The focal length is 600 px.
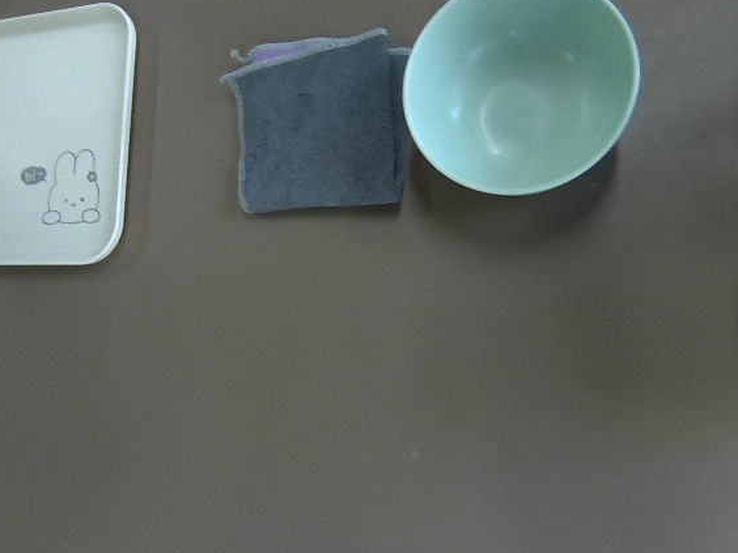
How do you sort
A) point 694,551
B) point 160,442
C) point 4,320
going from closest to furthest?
point 694,551 < point 160,442 < point 4,320

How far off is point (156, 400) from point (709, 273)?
393mm

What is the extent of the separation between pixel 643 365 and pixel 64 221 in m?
0.453

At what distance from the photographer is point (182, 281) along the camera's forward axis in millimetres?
468

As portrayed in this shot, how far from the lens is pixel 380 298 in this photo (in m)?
0.417

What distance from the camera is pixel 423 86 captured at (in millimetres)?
375

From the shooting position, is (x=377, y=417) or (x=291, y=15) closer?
(x=377, y=417)

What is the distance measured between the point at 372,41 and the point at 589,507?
0.345 meters

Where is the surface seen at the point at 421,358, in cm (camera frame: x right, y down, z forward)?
(3.5, 5.5, 40.4)

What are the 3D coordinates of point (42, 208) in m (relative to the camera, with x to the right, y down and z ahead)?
(-0.275, -0.057, 0.516)

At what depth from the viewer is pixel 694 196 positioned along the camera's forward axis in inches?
14.24

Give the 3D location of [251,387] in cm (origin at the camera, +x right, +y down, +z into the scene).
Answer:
(-8.5, 8.1, 44.1)

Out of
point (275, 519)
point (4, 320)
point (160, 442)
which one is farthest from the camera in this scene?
point (4, 320)

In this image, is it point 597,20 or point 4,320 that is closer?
point 597,20

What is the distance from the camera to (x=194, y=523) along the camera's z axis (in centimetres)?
44.5

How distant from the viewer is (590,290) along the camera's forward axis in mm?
374

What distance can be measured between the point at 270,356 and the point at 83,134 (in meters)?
0.254

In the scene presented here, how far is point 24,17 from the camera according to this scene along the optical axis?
539 millimetres

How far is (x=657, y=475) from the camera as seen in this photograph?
13.89 inches

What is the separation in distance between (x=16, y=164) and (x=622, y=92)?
19.20 inches

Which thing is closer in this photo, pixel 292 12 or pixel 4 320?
pixel 292 12

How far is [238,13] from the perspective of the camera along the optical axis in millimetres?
477

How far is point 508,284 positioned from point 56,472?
38.3 cm
